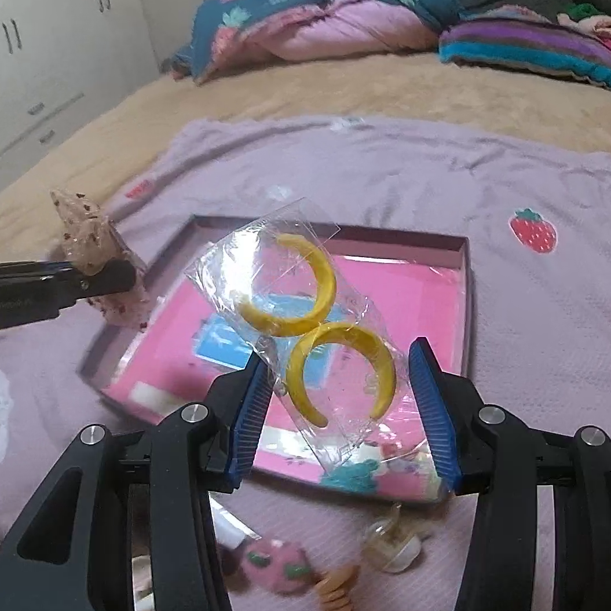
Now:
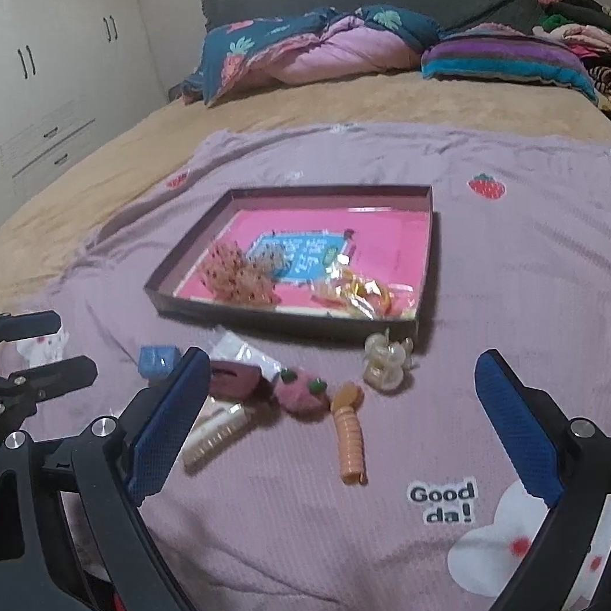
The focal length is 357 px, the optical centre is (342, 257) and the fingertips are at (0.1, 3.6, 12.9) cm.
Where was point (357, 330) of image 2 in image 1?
[356, 495]
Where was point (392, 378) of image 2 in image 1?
[399, 564]
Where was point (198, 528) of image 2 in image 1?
out of view
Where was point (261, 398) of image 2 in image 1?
[225, 574]
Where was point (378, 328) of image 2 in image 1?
[385, 501]
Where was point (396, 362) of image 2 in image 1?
[406, 555]
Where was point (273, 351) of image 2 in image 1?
[240, 503]
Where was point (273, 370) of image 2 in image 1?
[240, 534]
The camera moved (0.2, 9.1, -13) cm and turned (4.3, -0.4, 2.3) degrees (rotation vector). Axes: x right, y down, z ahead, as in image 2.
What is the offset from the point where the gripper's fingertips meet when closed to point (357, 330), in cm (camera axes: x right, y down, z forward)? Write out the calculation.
Same point in image 1: (356, 495)
Lens distortion: too large to triangulate
Estimated depth ≈ 29.5 cm
Right of the camera = (x − centre x) × depth ÷ focal length = (357 − 342) × 29.5 ÷ 357 = 1.2 cm
Down from the camera = (y − centre y) × depth ÷ focal length = (330 − 257) × 29.5 ÷ 357 = 6.0 cm
Offset = (right, down, depth) − fingertips = (1.2, 6.0, 29.5) − (0.1, 3.6, 12.9) = (1.1, 2.4, 16.6) cm
Would closing now pinch that exact spot? no
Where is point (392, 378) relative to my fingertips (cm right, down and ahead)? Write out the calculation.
Same point in image 1: (399, 564)
Lens distortion: too large to triangulate
Estimated depth ≈ 26.4 cm
Right of the camera ≈ 3.9 cm
Down from the camera ≈ 9.4 cm
Offset = (right, down, depth) − fingertips = (3.9, 9.4, 26.4) − (0.1, 3.6, 12.9) = (3.8, 5.8, 13.5) cm
Would closing now pinch that exact spot? no
